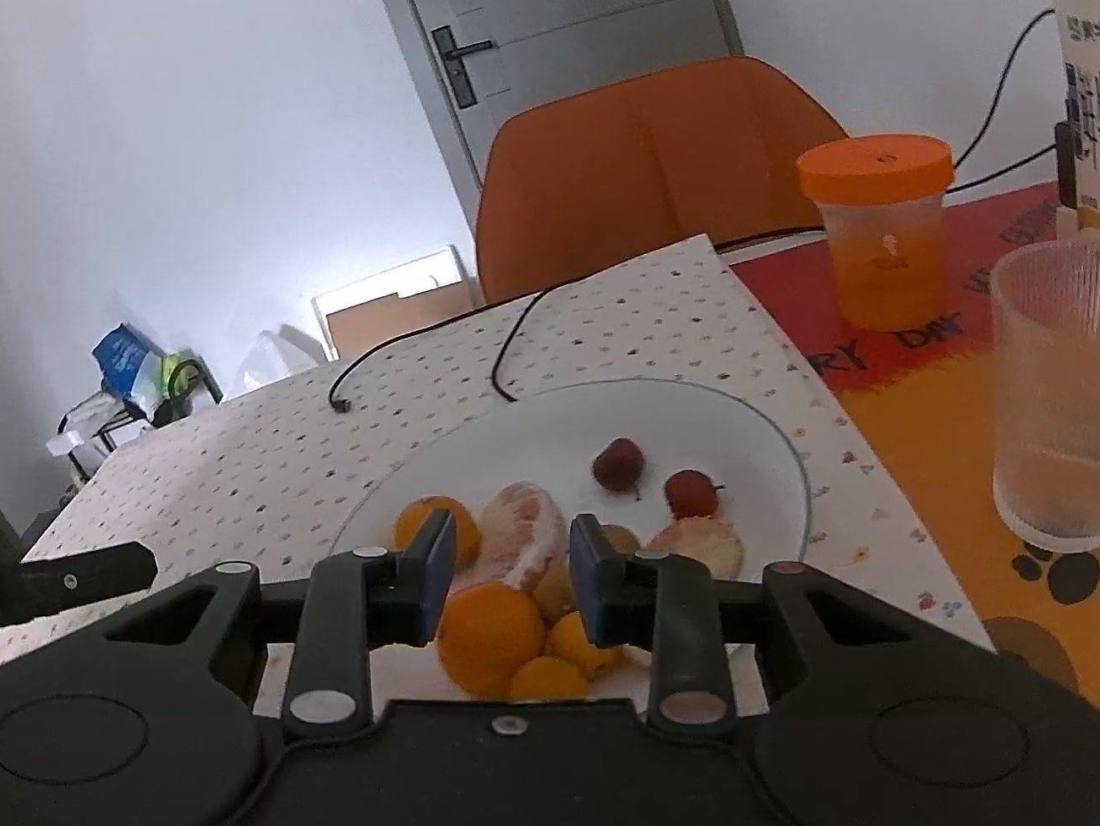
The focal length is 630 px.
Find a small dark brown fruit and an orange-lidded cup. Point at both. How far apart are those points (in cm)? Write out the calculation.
Small dark brown fruit: pixel (616, 466), depth ≈ 29.0 cm
Orange-lidded cup: pixel (874, 191), depth ≈ 29.8 cm
Gap in the image plane ≈ 20.9 cm
Depth gap = 29.8 - 29.0 = 0.8 cm
Distance = √(gap in the image plane² + depth gap²) = √(20.9² + 0.8²) = 20.9 cm
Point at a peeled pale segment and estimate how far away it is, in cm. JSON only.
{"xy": [522, 524], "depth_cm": 27.0}
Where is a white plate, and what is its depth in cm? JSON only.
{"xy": [541, 440], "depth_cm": 32.5}
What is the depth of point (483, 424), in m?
0.33
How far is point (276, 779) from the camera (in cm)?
4.5
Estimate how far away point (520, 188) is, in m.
0.71
